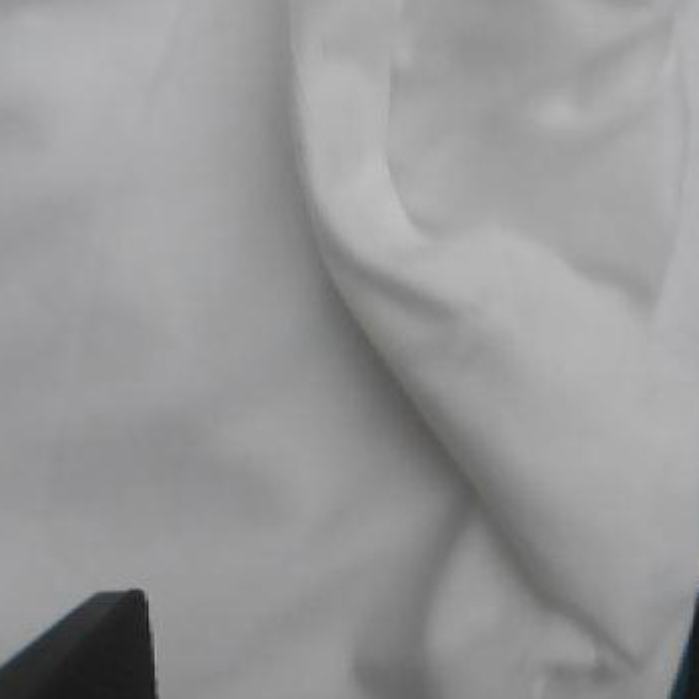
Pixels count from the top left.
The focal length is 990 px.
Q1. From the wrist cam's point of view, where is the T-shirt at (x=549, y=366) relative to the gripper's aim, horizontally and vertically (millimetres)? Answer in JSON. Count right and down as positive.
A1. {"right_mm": 31, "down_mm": -1}

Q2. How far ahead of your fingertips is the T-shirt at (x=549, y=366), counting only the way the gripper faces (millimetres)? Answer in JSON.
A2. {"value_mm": 108}

